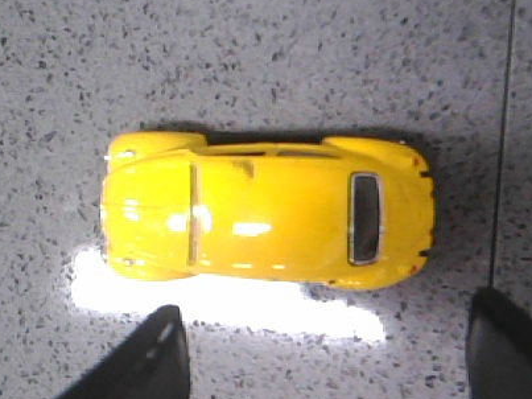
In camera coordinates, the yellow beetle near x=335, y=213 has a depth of 7 inches.
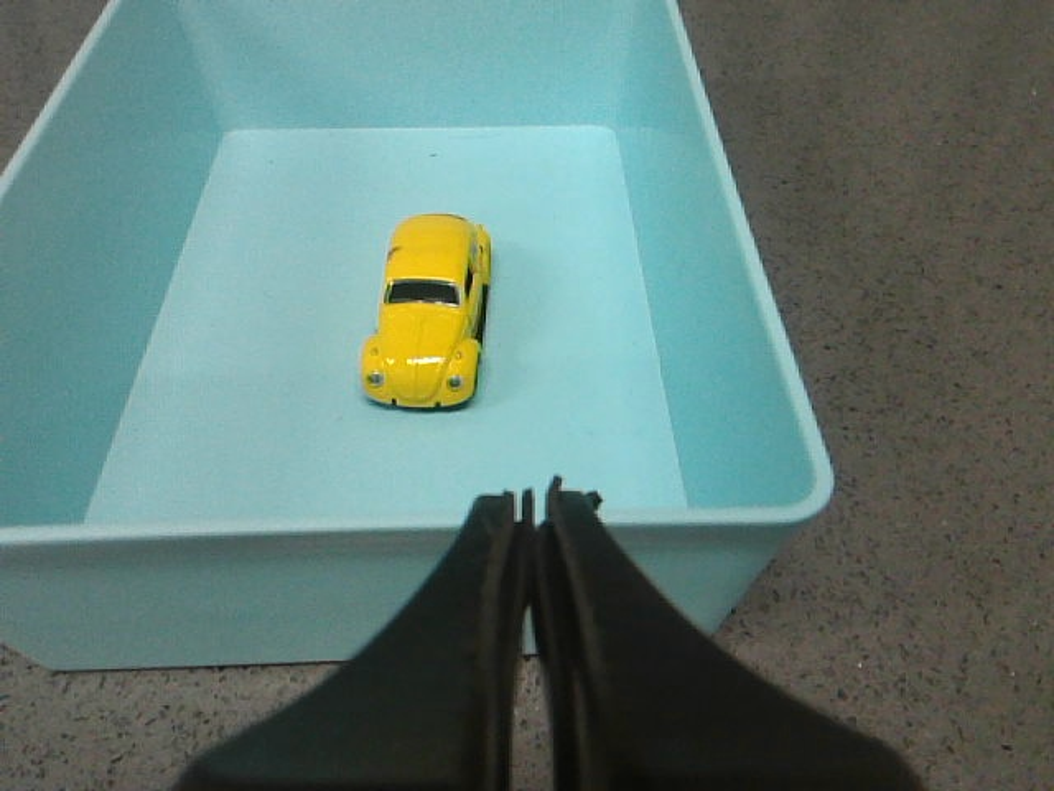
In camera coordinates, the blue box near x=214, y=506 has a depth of 12 inches.
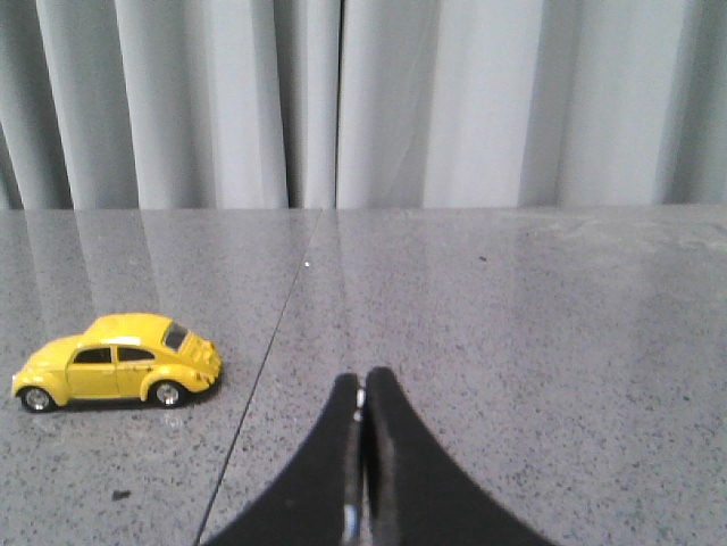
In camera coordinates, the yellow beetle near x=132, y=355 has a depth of 12 inches.
